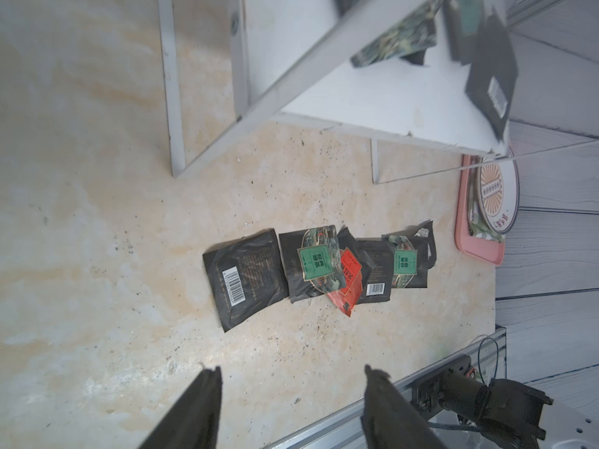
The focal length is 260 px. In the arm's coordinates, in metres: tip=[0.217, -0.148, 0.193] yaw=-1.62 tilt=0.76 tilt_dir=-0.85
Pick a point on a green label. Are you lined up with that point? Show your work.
Green label: pixel (314, 255)
Where the gripper would land if lowered vertically: (176, 292)
Gap right in the picture ≈ 0.159 m
Gap up in the picture ≈ 0.028 m
Picture right, in the arm's axes = (cos(yaw), sin(yaw)) = (cos(-1.62), sin(-1.62)) = (-0.049, -0.999)
Picture up, in the arm's axes = (-sin(yaw), cos(yaw)) = (0.999, -0.049)
Move = gap right × picture right + gap up × picture up = 0.159 × (-0.049, -0.999) + 0.028 × (0.999, -0.049) = (0.020, -0.160) m
Goal = tip + move = (0.217, -0.148) + (0.020, -0.160) = (0.237, -0.308) m
Length of the move = √(0.020² + (-0.160)²) = 0.161 m
Lined up (within 0.02 m)? 0.161 ≥ 0.02, so no
